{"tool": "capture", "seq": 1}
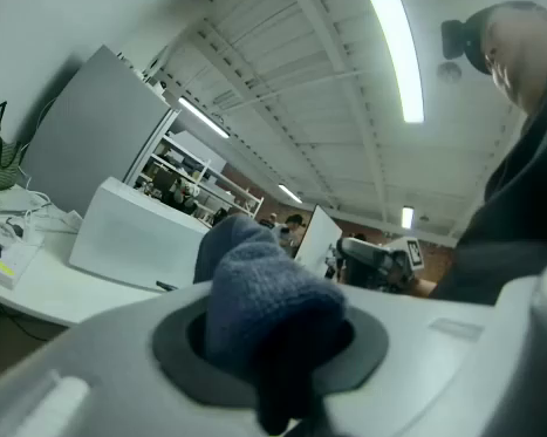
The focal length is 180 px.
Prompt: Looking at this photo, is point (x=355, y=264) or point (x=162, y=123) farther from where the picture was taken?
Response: point (x=162, y=123)

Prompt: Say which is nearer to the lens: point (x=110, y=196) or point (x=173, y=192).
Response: point (x=110, y=196)

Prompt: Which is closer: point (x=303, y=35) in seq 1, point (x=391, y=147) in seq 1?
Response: point (x=303, y=35) in seq 1

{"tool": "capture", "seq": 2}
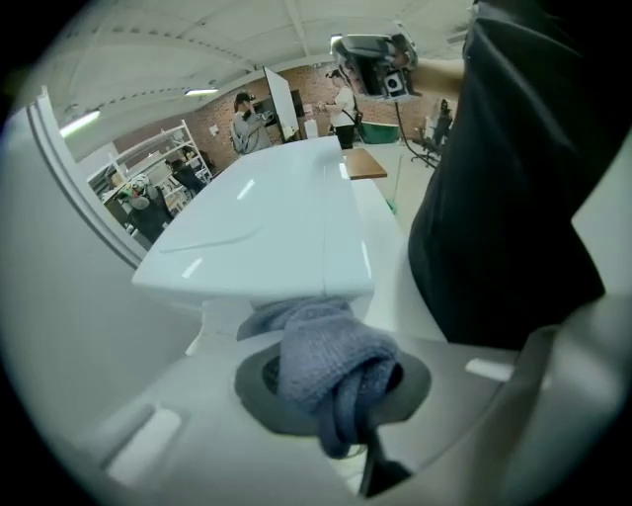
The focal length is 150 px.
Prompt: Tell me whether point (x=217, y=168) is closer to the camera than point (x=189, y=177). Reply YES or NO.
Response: NO

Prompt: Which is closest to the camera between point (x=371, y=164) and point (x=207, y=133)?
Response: point (x=371, y=164)

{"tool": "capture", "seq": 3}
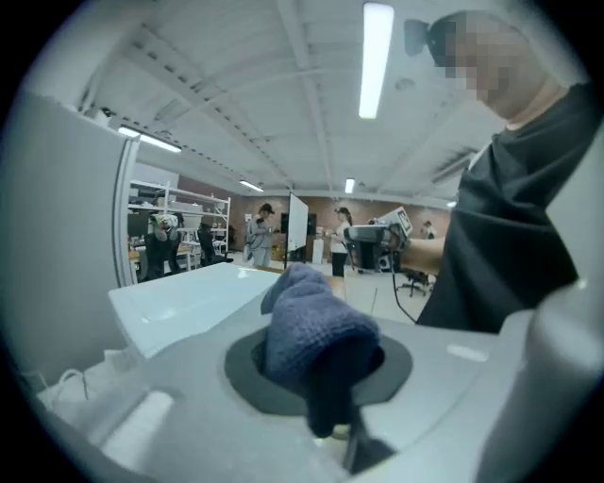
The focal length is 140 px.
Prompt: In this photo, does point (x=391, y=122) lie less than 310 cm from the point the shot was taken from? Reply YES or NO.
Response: YES

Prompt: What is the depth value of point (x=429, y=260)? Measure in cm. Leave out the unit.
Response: 28.4

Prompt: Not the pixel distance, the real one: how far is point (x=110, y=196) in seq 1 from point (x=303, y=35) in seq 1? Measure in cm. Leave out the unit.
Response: 191.0

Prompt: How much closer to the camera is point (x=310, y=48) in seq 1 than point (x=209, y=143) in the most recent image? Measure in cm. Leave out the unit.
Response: 98.4

